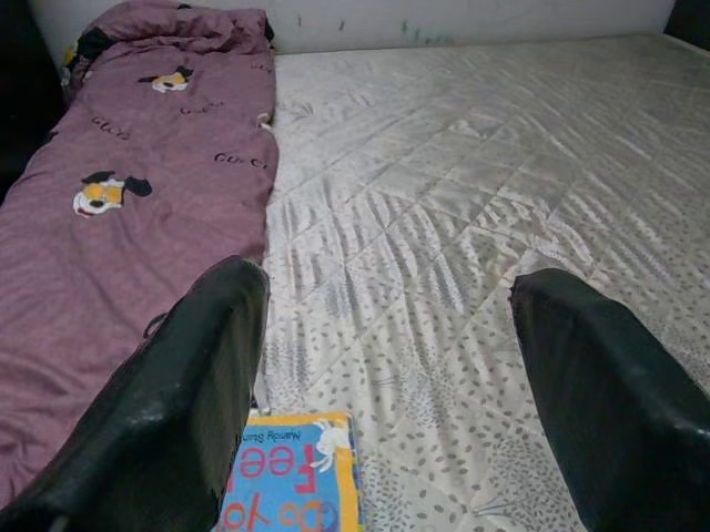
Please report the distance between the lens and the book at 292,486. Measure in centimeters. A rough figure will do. 39cm
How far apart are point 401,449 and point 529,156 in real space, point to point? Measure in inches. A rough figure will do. 25in
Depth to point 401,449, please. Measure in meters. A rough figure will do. 0.43m
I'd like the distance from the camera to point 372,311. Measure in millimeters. 558mm
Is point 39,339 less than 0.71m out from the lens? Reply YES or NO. YES
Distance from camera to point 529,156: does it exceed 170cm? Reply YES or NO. NO
